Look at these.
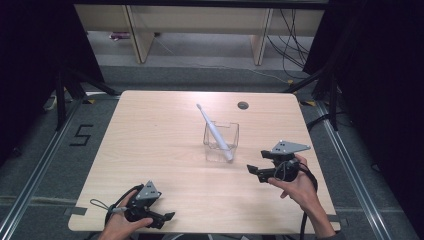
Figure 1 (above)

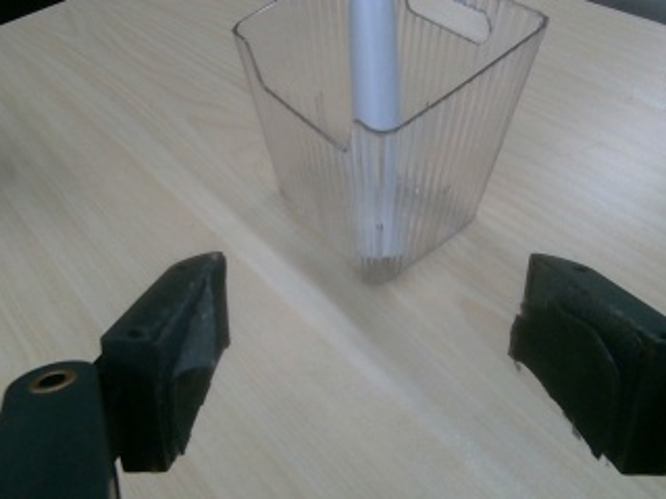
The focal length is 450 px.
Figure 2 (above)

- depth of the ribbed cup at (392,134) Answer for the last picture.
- 16cm
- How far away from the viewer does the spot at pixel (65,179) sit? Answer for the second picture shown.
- 31cm
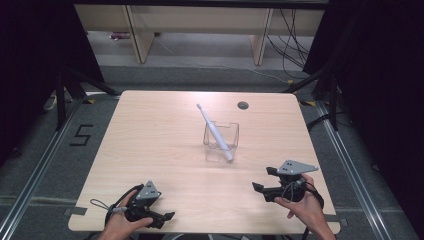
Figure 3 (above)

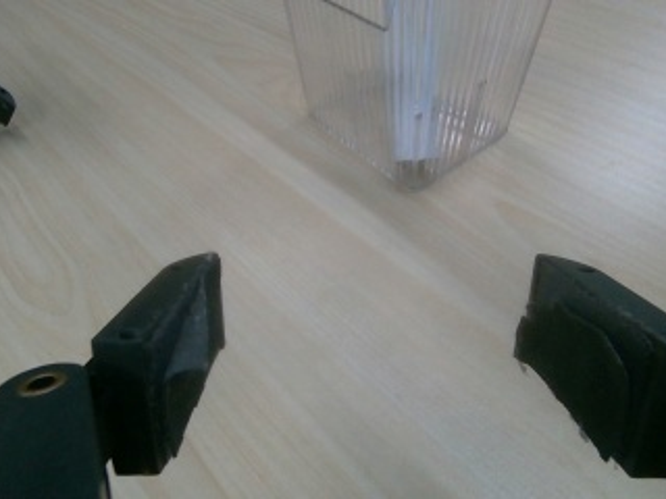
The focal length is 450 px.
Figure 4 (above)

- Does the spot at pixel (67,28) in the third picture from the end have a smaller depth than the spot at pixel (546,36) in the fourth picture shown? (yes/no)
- No
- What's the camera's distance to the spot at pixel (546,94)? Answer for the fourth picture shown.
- 28cm
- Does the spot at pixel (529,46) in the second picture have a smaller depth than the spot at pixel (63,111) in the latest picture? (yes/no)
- Yes
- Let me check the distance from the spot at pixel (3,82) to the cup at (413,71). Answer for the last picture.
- 34cm
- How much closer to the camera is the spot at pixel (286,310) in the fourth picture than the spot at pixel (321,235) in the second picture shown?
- 6cm
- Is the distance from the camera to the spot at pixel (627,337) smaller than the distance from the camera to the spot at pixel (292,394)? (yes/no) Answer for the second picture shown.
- Yes
